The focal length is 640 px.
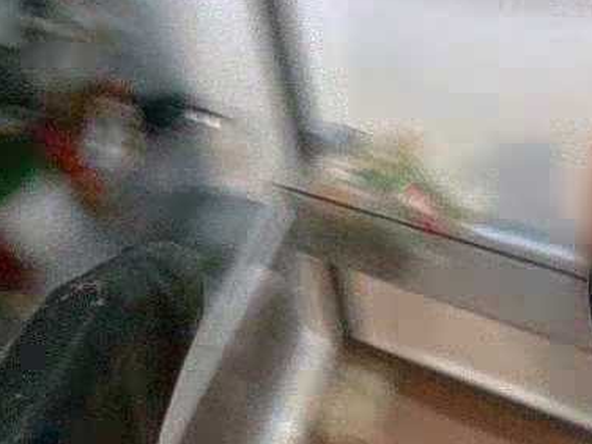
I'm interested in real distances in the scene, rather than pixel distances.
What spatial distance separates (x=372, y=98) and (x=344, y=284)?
28.4cm

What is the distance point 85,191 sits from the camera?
646mm

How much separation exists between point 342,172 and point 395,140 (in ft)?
0.21

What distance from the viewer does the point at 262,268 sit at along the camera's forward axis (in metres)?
0.72

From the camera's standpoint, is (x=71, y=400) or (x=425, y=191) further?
(x=425, y=191)

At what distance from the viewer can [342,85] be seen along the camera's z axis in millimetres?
621

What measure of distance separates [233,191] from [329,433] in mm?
379

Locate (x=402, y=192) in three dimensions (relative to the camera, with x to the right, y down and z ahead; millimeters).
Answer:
(99, -27, 595)

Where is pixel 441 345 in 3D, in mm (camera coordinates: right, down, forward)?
(183, 155, 796)

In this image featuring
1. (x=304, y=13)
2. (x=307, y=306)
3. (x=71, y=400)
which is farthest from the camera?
(x=307, y=306)

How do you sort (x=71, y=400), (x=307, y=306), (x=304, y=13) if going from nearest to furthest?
(x=71, y=400) → (x=304, y=13) → (x=307, y=306)

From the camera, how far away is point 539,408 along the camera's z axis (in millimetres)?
777

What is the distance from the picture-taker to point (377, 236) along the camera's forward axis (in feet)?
1.93

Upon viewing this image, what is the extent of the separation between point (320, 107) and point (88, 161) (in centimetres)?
23.0

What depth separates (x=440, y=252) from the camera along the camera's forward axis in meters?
0.60

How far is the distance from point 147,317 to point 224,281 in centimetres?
62.2

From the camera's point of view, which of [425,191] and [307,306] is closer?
[425,191]

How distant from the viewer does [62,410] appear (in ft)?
0.20

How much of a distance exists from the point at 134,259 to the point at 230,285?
0.60 m

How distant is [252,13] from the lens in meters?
0.62

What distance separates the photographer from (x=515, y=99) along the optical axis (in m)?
0.53

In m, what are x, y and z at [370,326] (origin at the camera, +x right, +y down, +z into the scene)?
(0.100, 0.139, 0.849)

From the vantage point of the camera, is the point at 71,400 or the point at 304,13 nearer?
the point at 71,400
